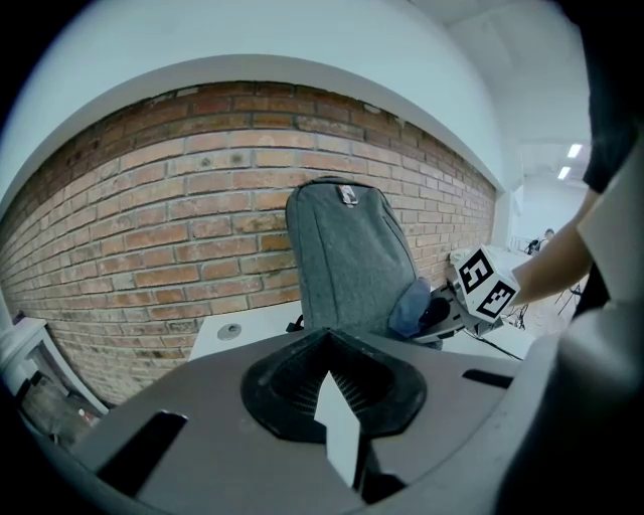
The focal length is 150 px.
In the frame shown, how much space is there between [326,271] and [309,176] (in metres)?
0.310

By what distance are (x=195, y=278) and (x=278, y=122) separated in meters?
0.503

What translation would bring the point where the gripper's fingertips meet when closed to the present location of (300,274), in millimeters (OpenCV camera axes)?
(-53, -20, 161)

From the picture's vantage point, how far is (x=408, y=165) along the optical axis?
539 mm

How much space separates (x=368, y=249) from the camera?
282 millimetres

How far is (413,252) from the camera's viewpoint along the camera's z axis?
0.664 meters

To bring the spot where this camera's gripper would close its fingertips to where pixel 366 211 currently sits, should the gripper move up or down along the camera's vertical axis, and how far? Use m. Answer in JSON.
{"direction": "up", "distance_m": 0.162}

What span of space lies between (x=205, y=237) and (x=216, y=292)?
0.162 meters

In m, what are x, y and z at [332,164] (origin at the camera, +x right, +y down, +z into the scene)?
(0.023, -0.284, 0.428)

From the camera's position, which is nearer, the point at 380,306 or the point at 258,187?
the point at 380,306

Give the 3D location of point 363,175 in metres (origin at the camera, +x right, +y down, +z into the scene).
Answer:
(0.133, -0.276, 0.476)

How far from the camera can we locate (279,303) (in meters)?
0.470

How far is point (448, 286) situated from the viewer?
22.0cm

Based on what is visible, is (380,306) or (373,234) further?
(373,234)

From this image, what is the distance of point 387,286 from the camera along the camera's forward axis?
0.826 ft

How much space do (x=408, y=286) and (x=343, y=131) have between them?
497 millimetres

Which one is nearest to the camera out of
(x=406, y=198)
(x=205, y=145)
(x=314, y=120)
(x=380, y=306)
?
(x=380, y=306)

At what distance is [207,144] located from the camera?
28.5cm

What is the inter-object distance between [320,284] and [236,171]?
14.34 inches

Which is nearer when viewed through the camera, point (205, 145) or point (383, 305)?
point (383, 305)

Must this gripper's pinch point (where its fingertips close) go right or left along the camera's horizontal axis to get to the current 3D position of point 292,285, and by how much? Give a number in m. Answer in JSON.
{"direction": "left", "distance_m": 0.113}

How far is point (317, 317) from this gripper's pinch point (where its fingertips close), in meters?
0.134

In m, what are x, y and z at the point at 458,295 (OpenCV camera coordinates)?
(0.213, 0.064, 0.192)

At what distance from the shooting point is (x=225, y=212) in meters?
0.353

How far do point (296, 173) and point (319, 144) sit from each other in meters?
0.121

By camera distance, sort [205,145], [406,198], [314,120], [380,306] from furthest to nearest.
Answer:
[406,198] > [314,120] > [205,145] > [380,306]

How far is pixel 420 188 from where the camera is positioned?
593mm
